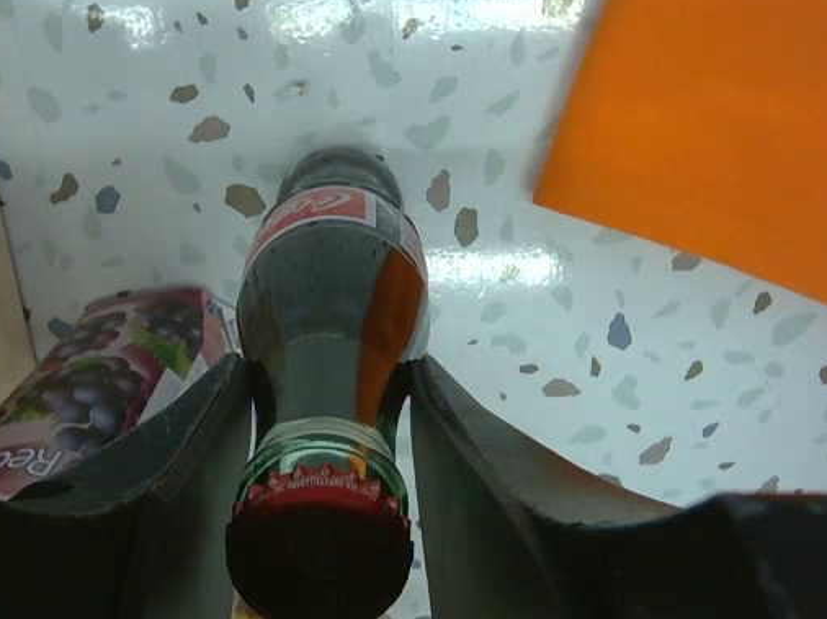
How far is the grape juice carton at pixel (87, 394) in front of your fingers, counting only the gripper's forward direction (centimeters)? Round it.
About 4 centimeters.

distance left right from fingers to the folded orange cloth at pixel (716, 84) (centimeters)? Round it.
16 centimeters to the right.

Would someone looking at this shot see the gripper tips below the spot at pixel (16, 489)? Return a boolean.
False.

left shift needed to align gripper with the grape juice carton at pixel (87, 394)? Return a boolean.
True

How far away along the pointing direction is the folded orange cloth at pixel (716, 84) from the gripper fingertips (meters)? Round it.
About 0.16 meters.

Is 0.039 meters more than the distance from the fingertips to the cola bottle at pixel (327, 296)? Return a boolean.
True

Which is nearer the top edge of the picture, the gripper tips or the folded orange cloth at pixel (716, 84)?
The folded orange cloth at pixel (716, 84).

